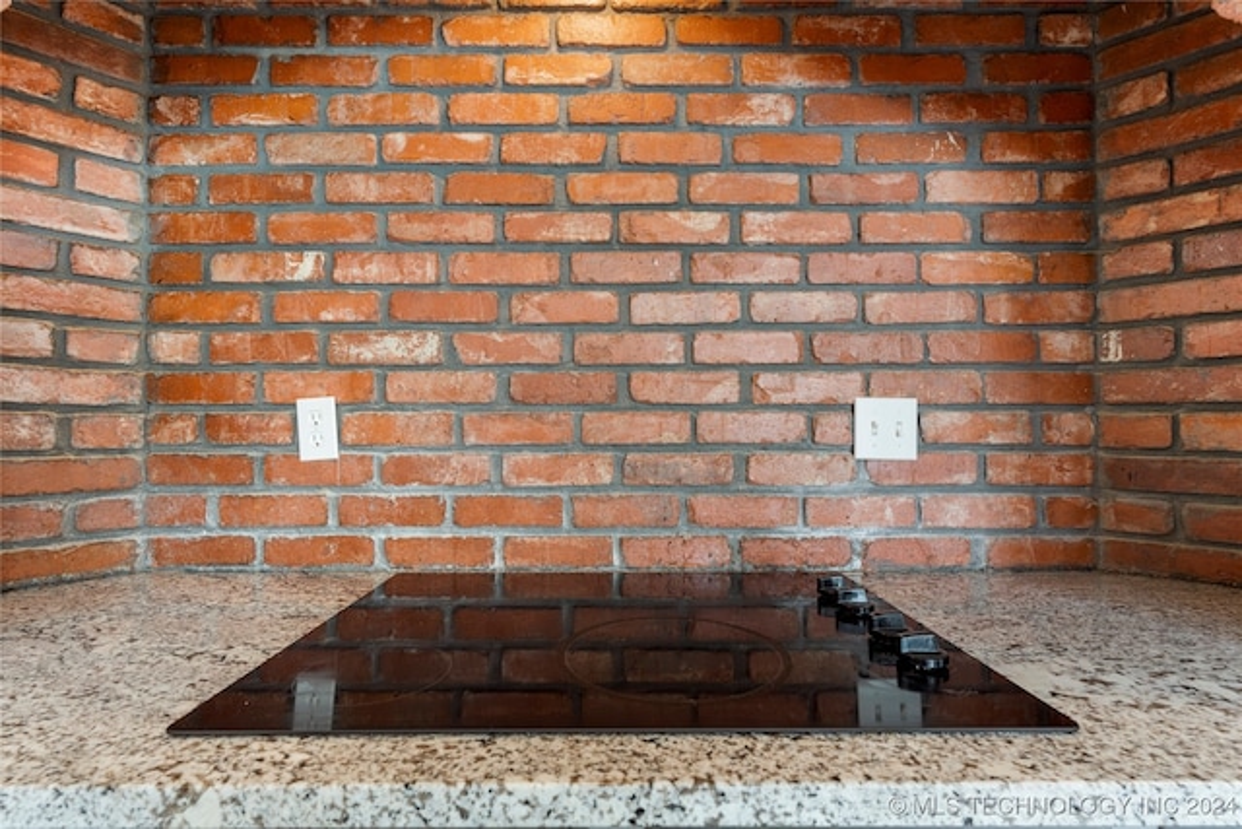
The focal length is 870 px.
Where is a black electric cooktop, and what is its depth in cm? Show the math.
Pixel: (620, 659)
Opposite edges: (177, 721), (1070, 721)
Size in pixels = 1070 - 177 = 893 px
Physical size ≈ 84.2 cm
Depth = focal length · physical size / size in pixels = 870 · 84.2 / 893 = 82.0 cm
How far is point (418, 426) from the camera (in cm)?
125.4
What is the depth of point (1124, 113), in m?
1.233
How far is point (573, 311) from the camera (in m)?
1.257
